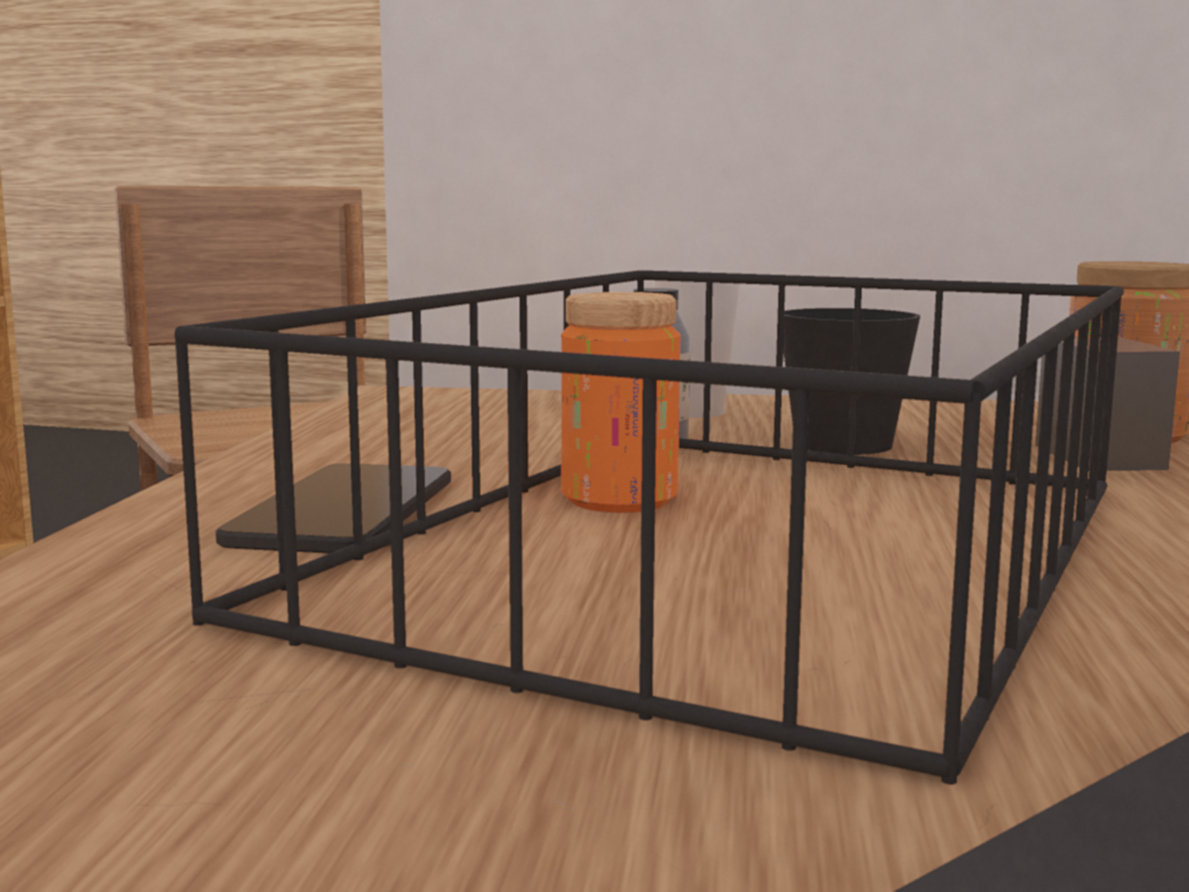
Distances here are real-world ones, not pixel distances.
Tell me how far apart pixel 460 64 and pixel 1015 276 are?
0.53 m

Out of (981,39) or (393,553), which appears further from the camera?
(981,39)

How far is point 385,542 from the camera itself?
22.96 inches

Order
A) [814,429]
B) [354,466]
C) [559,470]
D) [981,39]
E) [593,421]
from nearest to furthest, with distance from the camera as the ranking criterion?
[354,466] < [593,421] < [559,470] < [814,429] < [981,39]

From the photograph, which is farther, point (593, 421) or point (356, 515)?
point (593, 421)

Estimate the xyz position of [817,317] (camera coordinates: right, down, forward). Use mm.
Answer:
(152, -87, 856)

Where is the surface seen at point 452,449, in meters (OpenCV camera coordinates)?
(-0.092, 0.002, 0.816)

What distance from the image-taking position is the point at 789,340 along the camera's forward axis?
80.6 cm

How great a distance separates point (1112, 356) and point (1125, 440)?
3.60 inches

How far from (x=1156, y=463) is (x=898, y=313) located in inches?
7.31

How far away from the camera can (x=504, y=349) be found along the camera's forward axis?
39.9 centimetres

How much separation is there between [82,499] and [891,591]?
3364mm

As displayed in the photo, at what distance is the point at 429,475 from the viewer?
704mm

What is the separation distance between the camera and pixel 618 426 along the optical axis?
641 mm

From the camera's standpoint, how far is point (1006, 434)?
1.248ft

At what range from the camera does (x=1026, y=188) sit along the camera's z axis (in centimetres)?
110.7

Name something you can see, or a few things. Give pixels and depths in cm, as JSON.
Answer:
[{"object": "cup", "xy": [836, 354], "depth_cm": 78.3}, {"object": "phone", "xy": [331, 508], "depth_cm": 62.8}]

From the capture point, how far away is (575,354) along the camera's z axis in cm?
38.7
